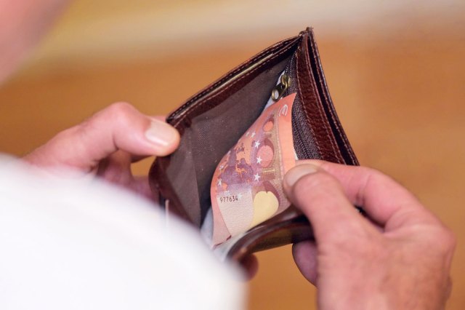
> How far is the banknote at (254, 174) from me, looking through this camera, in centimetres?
Close to 39.1 cm.
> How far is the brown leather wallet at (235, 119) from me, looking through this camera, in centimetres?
Close to 40.1 cm.
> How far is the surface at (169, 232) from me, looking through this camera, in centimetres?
Close to 38.3 cm.
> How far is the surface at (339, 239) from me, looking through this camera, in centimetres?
Close to 33.4 cm.
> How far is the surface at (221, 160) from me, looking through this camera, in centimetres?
Close to 40.5 cm.
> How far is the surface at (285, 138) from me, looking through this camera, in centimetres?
Close to 38.6 cm.
